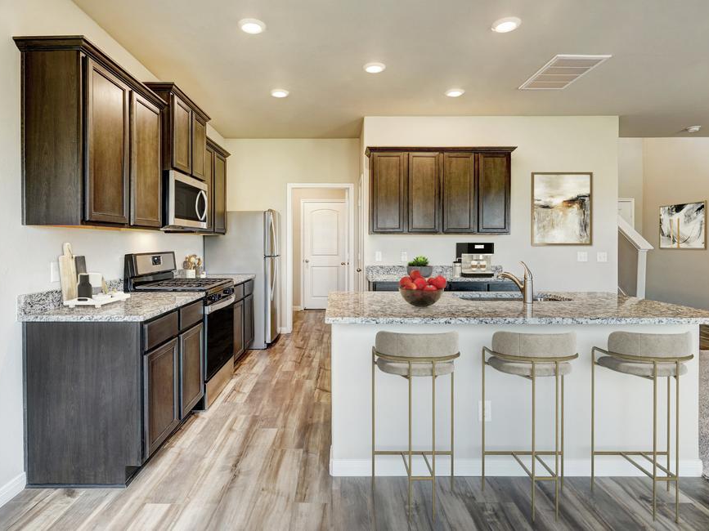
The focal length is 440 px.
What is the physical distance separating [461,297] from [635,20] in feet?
6.86

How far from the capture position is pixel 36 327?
7.13 feet

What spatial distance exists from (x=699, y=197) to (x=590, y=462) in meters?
6.54

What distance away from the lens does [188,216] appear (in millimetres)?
3507

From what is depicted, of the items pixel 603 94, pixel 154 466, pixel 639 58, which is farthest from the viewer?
pixel 603 94

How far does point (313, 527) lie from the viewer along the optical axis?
1903 mm

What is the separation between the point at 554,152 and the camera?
491cm

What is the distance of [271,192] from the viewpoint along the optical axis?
586 centimetres

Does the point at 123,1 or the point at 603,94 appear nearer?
the point at 123,1

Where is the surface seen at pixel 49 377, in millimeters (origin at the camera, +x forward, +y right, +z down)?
(2175, -1530, 560)

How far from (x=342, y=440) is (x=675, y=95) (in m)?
4.37

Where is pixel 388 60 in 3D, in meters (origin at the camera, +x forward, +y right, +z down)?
(3.37, 0.26, -1.59)

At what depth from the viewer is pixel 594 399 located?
2.33 meters

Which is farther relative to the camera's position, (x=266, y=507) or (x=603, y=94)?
(x=603, y=94)

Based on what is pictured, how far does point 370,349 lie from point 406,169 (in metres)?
2.76

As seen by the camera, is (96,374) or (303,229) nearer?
(96,374)

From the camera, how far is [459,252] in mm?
4948

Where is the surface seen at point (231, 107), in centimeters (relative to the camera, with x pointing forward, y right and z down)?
(449, -127, -163)

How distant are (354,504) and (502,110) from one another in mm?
4119

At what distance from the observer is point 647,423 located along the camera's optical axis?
239 cm

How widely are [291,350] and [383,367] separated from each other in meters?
3.16

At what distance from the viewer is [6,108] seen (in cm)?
210

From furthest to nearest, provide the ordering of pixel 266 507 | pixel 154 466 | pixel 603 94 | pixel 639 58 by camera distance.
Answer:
pixel 603 94 → pixel 639 58 → pixel 154 466 → pixel 266 507
